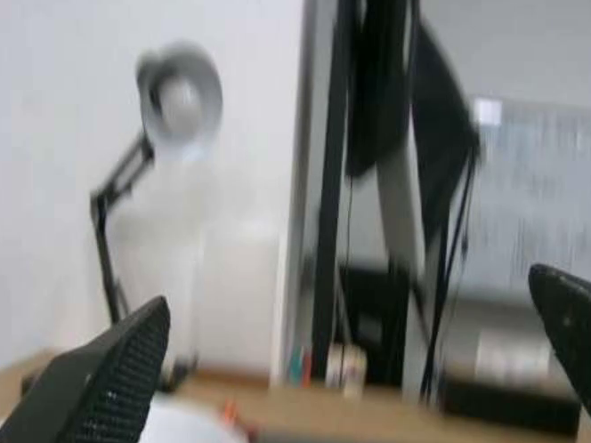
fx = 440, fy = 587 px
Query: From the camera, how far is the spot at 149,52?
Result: Looking through the camera, the spot at 149,52 is about 91.1cm away.
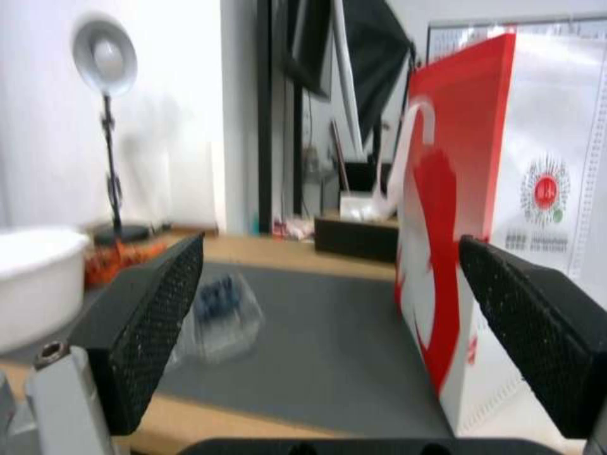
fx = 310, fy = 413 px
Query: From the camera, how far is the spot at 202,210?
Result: Looking through the camera, the spot at 202,210 is about 98.1cm away.
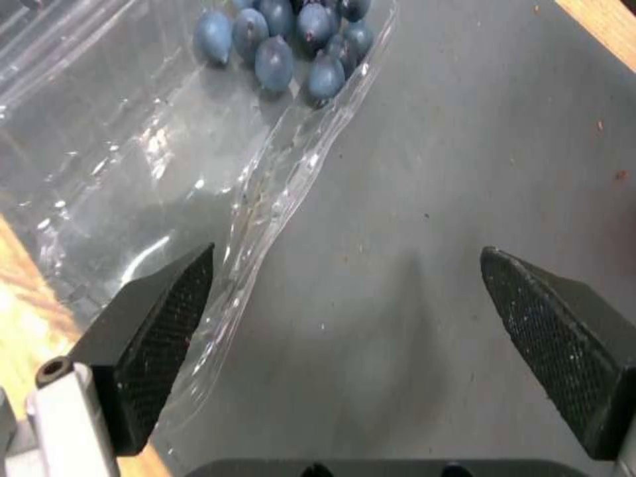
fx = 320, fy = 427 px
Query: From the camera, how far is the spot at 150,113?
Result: Looking through the camera, the spot at 150,113 is about 15.7cm away.
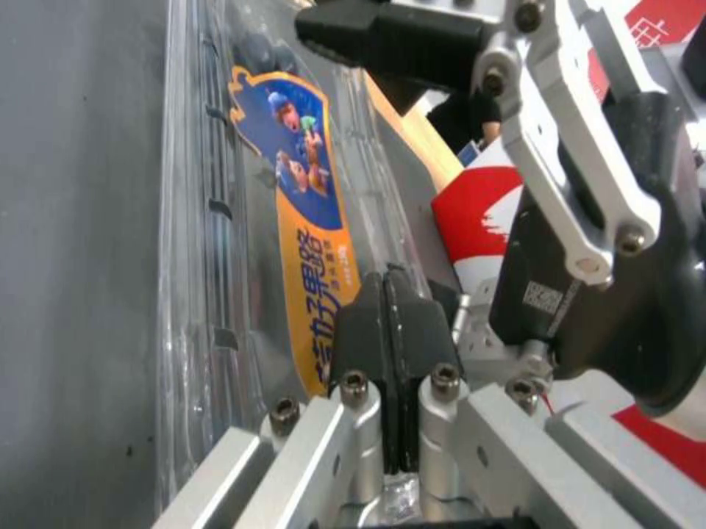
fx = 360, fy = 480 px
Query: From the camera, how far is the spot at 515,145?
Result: Looking through the camera, the spot at 515,145 is about 8.1cm away.
